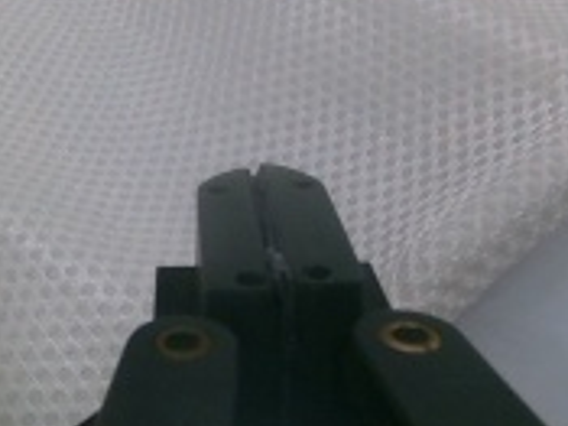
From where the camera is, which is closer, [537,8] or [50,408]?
[50,408]

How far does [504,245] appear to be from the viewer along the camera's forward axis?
0.145 metres

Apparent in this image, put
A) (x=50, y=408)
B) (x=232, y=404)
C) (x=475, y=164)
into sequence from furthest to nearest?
(x=475, y=164) > (x=50, y=408) > (x=232, y=404)

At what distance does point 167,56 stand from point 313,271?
0.442 feet

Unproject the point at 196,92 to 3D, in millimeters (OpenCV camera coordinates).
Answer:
(-24, -33, 191)

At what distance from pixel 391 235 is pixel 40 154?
0.289 ft

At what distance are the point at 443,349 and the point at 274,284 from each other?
1.9 cm

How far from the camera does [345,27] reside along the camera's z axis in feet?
0.645

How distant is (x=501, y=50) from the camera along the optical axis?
183 millimetres

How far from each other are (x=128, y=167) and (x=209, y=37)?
53 millimetres

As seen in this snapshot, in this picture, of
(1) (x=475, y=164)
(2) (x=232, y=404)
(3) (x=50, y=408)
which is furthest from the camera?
(1) (x=475, y=164)

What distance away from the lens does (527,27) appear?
19.0 cm

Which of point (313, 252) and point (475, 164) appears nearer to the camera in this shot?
point (313, 252)

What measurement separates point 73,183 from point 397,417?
0.397 feet

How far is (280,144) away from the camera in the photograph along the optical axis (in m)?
0.176

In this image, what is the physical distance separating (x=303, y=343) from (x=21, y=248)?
8.4cm

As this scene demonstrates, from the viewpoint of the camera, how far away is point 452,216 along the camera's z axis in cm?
15.0

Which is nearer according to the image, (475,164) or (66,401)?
(66,401)

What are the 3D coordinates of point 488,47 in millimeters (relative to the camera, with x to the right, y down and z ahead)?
(51, -42, 184)

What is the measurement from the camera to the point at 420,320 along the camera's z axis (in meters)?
0.078

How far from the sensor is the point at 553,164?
15.8 cm

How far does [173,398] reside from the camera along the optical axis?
0.208 ft

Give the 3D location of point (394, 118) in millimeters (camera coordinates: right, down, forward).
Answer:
(26, -23, 177)
